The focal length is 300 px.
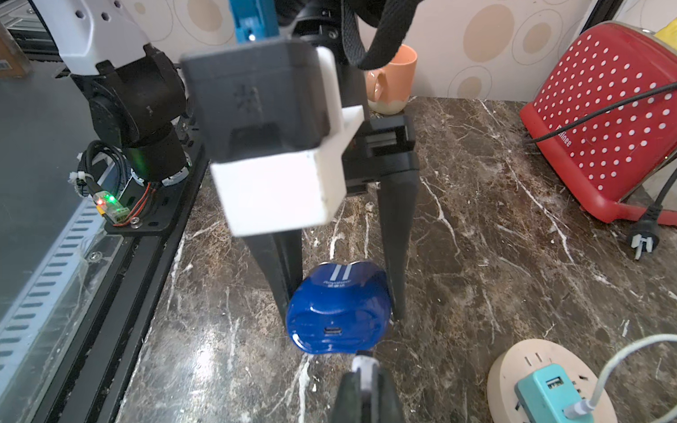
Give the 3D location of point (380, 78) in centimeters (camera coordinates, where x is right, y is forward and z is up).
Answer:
(7.3, 50.9, 21.1)

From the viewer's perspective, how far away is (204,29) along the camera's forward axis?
1.979ft

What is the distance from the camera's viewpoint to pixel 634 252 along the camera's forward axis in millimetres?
377

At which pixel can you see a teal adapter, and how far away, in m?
[550, 407], 0.198 m

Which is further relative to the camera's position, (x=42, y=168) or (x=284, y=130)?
(x=42, y=168)

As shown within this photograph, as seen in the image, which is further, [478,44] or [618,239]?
[478,44]

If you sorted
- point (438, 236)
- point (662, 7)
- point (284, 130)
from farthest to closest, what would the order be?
point (662, 7), point (438, 236), point (284, 130)

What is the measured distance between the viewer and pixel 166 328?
0.31m

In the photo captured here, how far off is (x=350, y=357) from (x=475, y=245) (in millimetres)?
213

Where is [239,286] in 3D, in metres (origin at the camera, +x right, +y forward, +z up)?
(-0.106, 0.339, -0.077)

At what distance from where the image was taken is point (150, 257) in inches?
14.09

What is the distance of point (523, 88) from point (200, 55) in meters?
0.81

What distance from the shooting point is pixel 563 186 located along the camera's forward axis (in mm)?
458

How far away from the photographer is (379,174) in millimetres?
148

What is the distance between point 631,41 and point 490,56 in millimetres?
287

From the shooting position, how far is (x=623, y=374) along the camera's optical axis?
0.917 feet

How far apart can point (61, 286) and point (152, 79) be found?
218 mm

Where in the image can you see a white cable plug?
[364,362]

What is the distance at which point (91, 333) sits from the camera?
1.010 ft
